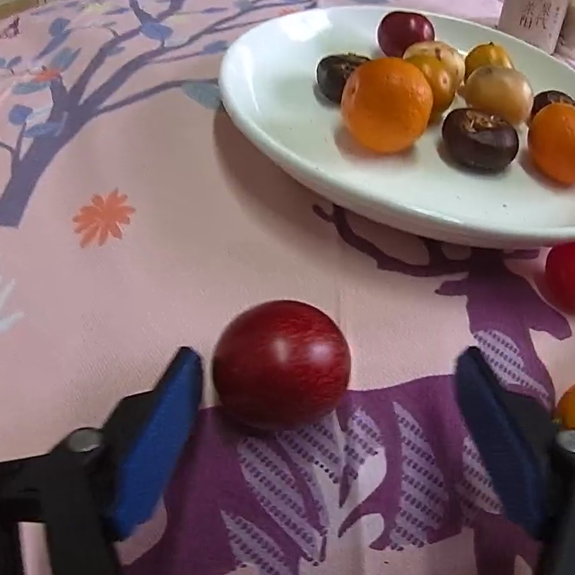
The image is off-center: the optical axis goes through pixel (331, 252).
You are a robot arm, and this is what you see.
1. pos of the dark chestnut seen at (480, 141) relative to cam, x right, y up, z backward, in meters
0.075, 0.050, -0.199
2. Give the orange citrus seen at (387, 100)'s coordinates in the camera frame, in meters, with axes x right, y up, z backward.
0.027, 0.065, -0.186
